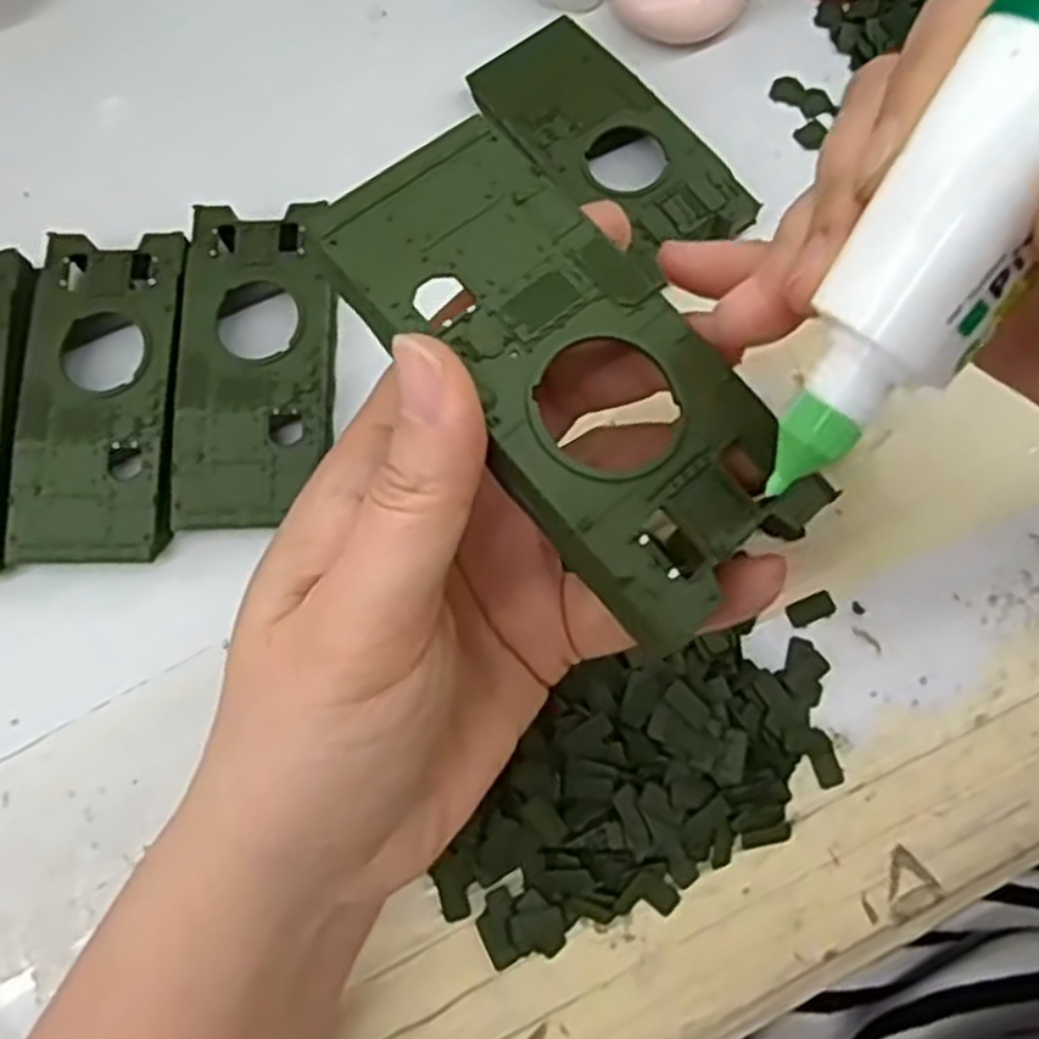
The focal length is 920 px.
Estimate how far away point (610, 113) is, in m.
0.303
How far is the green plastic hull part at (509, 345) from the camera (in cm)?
17.3
